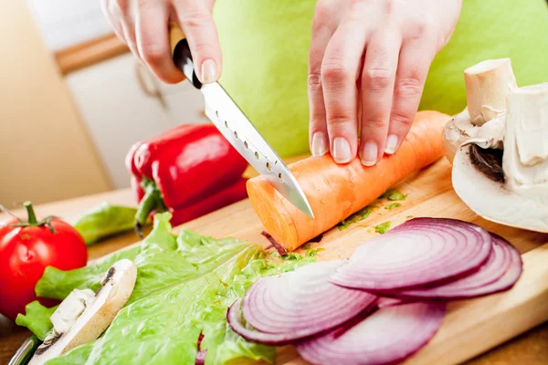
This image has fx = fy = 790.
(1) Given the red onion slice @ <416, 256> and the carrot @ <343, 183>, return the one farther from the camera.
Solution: the carrot
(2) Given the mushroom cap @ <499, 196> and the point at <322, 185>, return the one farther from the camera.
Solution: the point at <322, 185>
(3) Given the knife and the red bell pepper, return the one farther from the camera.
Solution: the red bell pepper
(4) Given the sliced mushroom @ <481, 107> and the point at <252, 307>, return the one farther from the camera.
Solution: the sliced mushroom @ <481, 107>
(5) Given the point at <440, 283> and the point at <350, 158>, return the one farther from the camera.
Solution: the point at <350, 158>
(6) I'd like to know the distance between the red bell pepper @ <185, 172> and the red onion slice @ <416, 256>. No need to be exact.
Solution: 0.27 metres
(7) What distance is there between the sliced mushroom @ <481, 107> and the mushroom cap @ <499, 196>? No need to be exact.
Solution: 0.07 metres
